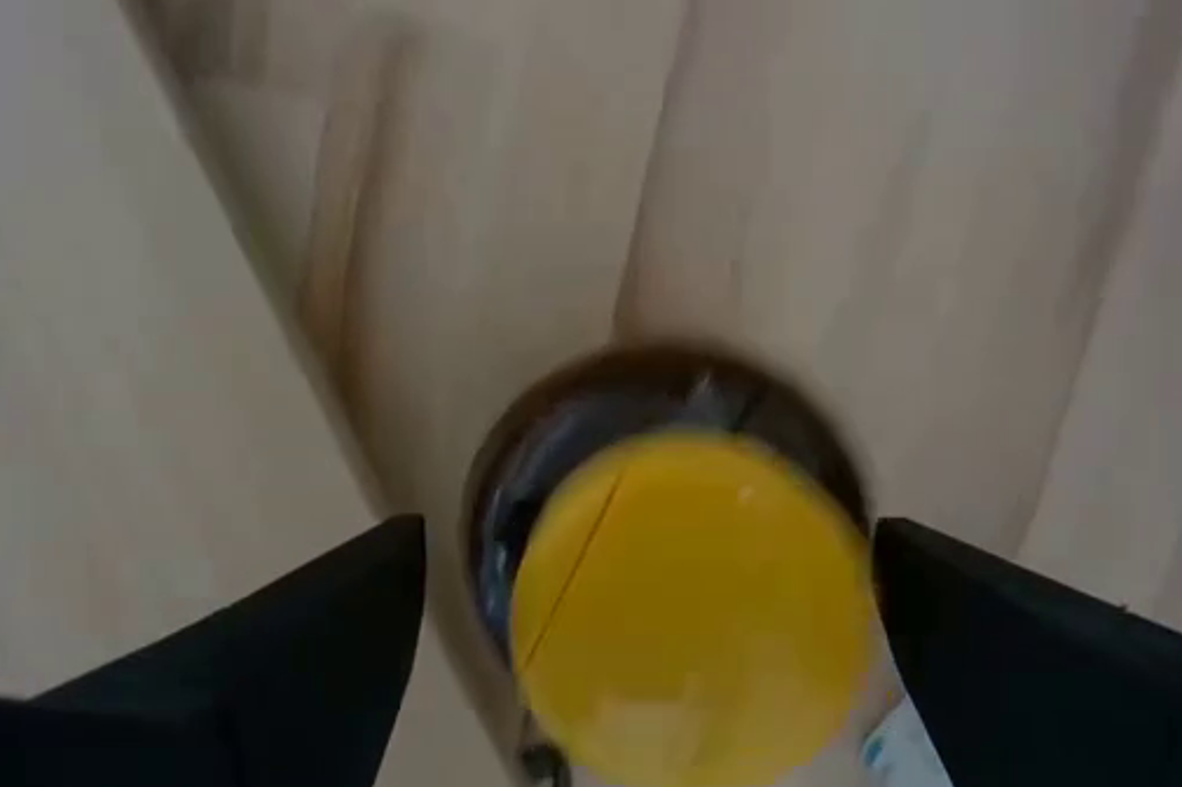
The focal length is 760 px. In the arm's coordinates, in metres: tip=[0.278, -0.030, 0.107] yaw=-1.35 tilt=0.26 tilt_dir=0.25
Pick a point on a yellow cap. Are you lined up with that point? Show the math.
Yellow cap: at (693, 607)
Spot straight below the gripper: (663, 557)
Error right in the picture ≈ 0.002 m
Error up in the picture ≈ -0.003 m
Picture right, in the arm's axes = (cos(yaw), sin(yaw)) = (cos(-1.35), sin(-1.35)) = (0.219, -0.976)
Picture up, in the arm's axes = (-sin(yaw), cos(yaw)) = (0.976, 0.219)
Move = error right × picture right + error up × picture up = 0.002 × (0.219, -0.976) + (-0.003) × (0.976, 0.219) = (-0.002, -0.003) m
Goal = tip + move = (0.278, -0.030) + (-0.002, -0.003) = (0.276, -0.033) m
Distance to move = √((-0.002)² + (-0.003)²) = 0.004 m
Lined up (within 0.02 m)? 0.004 < 0.02, so yes
